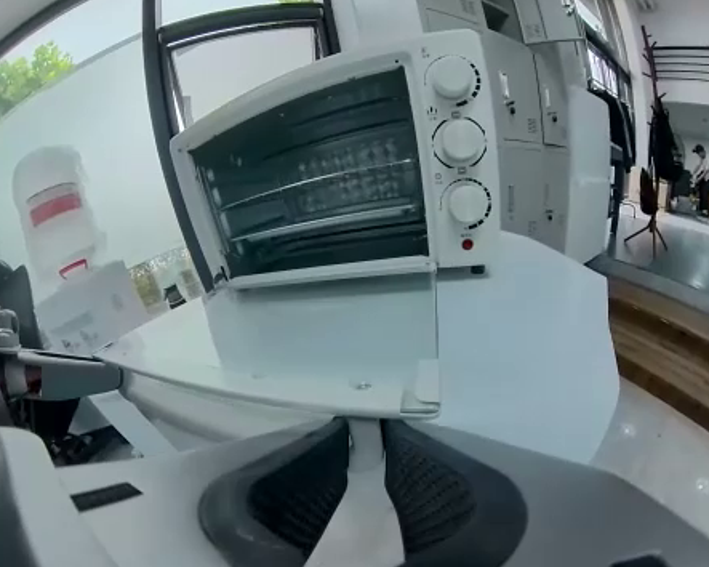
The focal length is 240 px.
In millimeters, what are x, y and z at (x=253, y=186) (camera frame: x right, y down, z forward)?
(-194, -187, 435)

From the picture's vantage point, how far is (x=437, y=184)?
0.756 ft

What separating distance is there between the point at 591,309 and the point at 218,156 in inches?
20.89

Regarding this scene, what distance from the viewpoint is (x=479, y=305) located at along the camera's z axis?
0.717 feet

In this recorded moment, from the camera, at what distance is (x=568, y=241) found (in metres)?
1.056

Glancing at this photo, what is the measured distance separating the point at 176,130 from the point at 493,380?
1461mm

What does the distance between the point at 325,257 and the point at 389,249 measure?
0.315 feet

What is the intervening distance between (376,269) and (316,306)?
84mm

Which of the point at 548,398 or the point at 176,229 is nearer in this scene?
the point at 548,398

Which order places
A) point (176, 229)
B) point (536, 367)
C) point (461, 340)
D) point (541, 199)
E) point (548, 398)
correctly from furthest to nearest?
point (176, 229), point (541, 199), point (461, 340), point (536, 367), point (548, 398)

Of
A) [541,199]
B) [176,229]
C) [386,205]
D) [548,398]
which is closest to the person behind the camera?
[548,398]

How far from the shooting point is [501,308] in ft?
0.678

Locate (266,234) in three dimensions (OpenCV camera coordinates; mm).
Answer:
(-133, -74, 354)

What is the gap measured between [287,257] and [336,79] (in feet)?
0.847

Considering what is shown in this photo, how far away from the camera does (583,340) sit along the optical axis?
0.465ft

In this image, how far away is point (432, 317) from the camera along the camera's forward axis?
20.9cm

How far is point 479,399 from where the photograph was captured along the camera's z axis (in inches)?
4.90

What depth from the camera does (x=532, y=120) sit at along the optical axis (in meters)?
0.751

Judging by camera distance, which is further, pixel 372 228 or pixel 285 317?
pixel 372 228

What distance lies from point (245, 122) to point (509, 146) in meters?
0.927

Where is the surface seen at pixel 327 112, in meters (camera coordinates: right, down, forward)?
(-0.038, -0.230, 0.291)

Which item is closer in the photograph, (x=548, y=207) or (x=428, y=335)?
(x=428, y=335)

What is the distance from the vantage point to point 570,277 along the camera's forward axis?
0.235 m
